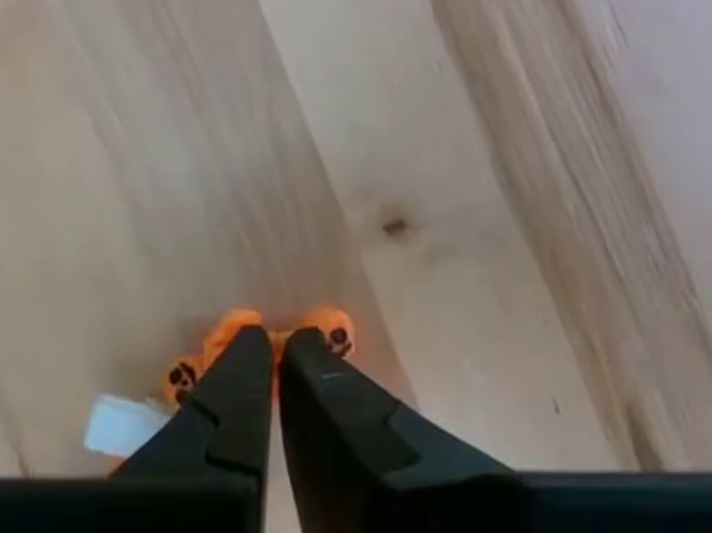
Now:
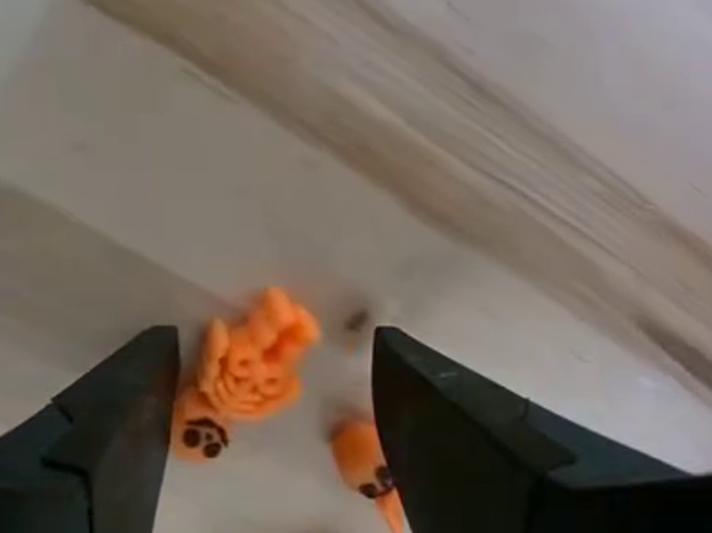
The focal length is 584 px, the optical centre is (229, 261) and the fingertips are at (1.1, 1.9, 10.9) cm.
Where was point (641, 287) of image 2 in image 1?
[647, 375]
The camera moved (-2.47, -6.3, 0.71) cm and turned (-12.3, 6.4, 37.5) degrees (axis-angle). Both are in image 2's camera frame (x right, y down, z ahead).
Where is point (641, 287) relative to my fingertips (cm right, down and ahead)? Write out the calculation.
In image 1: (647, 375)
Lens distortion: small
Corrected for the turn = (647, 375) rotated by (12.3, -6.4, -37.5) degrees = (514, 8)
Disparity in y = 8 - 287 = -279 px
Pixels from centre = 8 - 261 = -253 px
Depth = (focal length * move down - pixels from centre * move ahead) / disparity = (584 * (-6.3) - (-253) * 0.71) / (-279) = (-3679.2 - (-179.63)) / (-279) = -3499.57 / (-279) = 12.5 cm
Right of the camera = (x - centre x) * depth / focal length = (641 - 229) * 12.5 / 584 = 8.8 cm
Down from the camera = (y - centre y) * depth / focal length = (287 - 261) * 12.5 / 584 = 0.6 cm
From the fingertips = (right, down, depth) - fingertips = (8.8, 0.6, 12.5) - (1.1, 1.9, 10.9) = (7.7, -1.3, 1.6) cm
Between the fingers? no
